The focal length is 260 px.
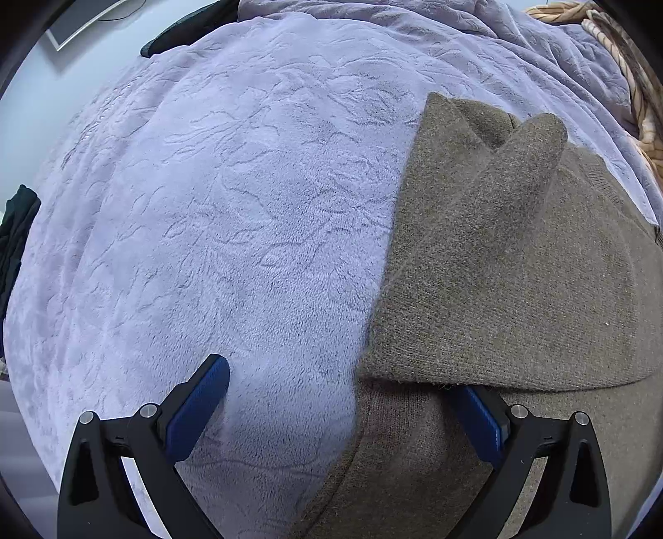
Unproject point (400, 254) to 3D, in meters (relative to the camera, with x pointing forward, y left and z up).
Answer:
(0.103, -0.028, 0.010)

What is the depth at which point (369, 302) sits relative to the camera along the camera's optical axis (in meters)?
0.100

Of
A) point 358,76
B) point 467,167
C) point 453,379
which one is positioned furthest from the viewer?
point 358,76

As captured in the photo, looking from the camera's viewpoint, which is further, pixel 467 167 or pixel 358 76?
pixel 358 76

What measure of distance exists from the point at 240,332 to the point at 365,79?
181 mm

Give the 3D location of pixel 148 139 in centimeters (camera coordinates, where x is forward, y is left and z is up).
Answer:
(14.3, 15.1, 11.5)

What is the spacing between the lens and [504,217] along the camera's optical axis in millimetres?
85

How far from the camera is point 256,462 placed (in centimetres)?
8.1

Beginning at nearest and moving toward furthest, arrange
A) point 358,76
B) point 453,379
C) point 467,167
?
point 453,379, point 467,167, point 358,76

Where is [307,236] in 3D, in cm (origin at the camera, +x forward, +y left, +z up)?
(10.9, 1.1, 1.9)

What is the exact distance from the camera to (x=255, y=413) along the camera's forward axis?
8.9cm

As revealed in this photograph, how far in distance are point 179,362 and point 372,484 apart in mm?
97

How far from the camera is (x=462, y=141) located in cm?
11.2

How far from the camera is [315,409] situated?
0.089 metres

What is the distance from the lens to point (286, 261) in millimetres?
107

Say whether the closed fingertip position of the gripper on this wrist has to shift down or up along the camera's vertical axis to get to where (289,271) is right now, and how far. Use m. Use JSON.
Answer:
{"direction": "up", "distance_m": 0.038}

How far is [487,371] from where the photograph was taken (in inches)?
3.05

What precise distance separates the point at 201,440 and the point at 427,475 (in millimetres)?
97

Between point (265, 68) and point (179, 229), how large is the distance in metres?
0.155

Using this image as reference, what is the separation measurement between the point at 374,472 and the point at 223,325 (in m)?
0.087

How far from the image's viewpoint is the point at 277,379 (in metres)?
0.093

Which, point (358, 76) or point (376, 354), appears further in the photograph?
point (358, 76)

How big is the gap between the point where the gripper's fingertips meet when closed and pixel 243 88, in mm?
194

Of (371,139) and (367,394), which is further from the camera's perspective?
(371,139)

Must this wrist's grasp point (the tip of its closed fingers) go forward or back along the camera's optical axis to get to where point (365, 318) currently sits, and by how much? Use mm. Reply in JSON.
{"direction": "back", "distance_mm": 32}

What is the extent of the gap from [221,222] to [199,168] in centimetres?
4.6

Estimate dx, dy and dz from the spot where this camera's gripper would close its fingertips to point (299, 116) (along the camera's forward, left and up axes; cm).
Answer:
(0.1, 2.0, 13.5)
